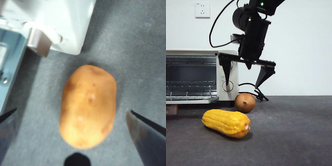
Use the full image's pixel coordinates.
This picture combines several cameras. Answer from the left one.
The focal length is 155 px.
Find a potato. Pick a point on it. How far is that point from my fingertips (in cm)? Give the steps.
Where the fingertips would meet: at (75, 112), depth ≈ 13.4 cm
Potato: at (88, 105), depth ≈ 16.2 cm
Ahead = object depth - fingertip depth = 16.2 - 13.4 = 2.8 cm
Right of the fingertips ≈ 1.4 cm
Down from the fingertips ≈ -0.2 cm
Straight-line distance = sqrt(ahead^2 + right^2 + down^2) = sqrt(2.8^2 + 1.4^2 + (-0.2)^2) = 3.1 cm
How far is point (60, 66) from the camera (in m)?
0.23
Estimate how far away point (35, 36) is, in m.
0.12
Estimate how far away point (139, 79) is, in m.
0.21
